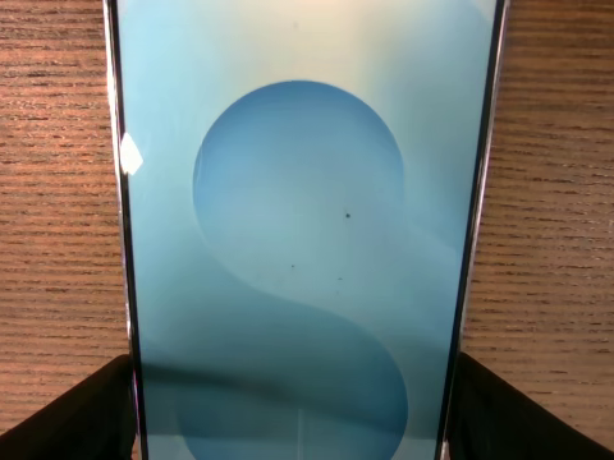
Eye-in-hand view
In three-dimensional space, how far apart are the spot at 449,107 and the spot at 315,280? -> Around 1.6 inches.
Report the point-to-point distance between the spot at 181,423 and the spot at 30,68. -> Around 3.2 inches.
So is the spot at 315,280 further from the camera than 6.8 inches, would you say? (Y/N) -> N.
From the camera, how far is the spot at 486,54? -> Around 2.9 inches.
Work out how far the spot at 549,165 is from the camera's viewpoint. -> Around 3.6 inches.
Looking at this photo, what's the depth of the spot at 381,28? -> Around 2.9 inches.
